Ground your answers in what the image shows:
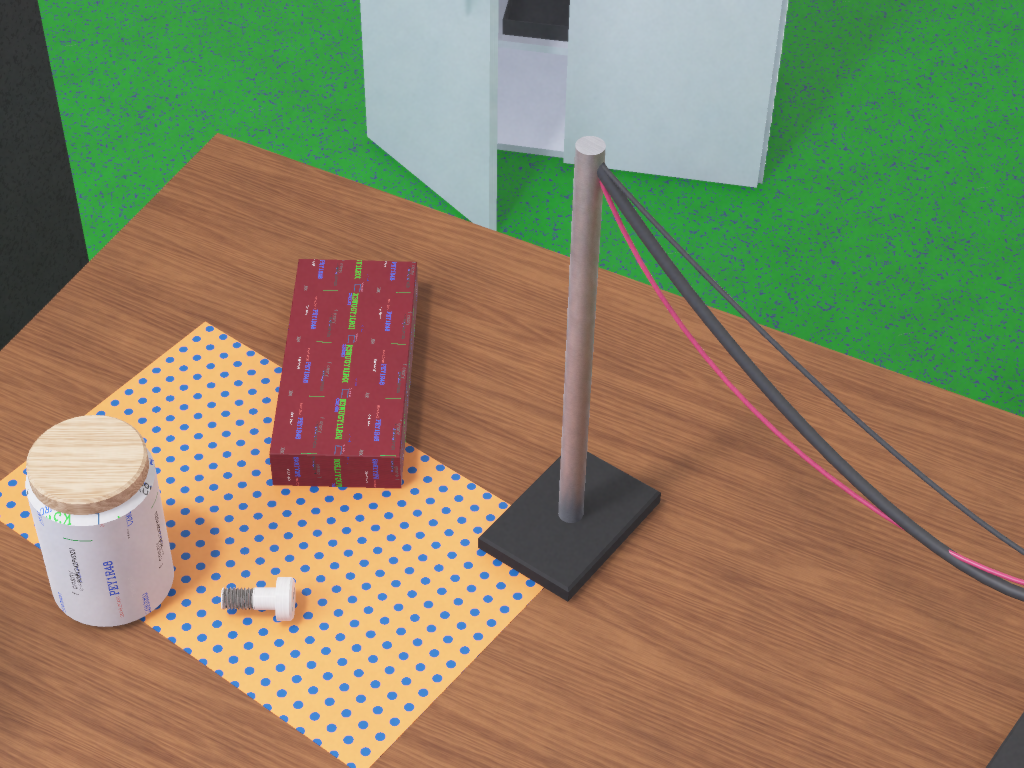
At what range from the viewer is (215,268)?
1595mm

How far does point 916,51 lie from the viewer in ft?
9.997

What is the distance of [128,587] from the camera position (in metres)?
1.309

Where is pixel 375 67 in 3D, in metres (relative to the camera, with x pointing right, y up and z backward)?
(-0.196, 0.454, -2.757)

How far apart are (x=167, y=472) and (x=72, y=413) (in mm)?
100

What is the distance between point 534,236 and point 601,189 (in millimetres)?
1565

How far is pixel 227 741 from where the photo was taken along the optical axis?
1.276 meters

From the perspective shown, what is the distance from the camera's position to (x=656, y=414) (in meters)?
1.487

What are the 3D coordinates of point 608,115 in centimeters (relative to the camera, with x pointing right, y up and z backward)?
(13.9, 38.6, -276.3)

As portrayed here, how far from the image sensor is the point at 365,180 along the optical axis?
2811 millimetres

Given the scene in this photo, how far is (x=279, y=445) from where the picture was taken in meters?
1.410

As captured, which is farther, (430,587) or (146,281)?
(146,281)

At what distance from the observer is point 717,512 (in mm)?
1419

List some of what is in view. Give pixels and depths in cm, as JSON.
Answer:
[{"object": "jar", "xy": [99, 520], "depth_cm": 125.4}, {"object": "bolt", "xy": [263, 598], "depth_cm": 133.1}]

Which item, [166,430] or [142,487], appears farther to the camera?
[166,430]

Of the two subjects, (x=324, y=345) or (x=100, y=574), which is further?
(x=324, y=345)

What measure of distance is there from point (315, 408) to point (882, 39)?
6.164 feet

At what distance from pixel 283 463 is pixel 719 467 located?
0.326 m
